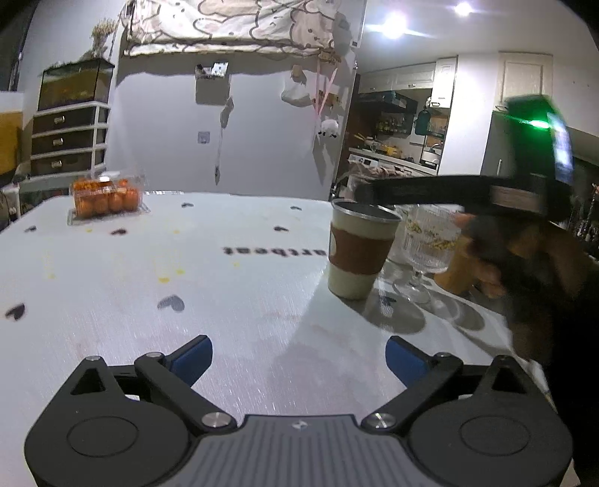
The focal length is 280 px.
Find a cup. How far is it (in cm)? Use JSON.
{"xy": [362, 230], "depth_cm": 28.6}
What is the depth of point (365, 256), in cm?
30.0
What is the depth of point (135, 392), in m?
0.085
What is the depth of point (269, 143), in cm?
122.1
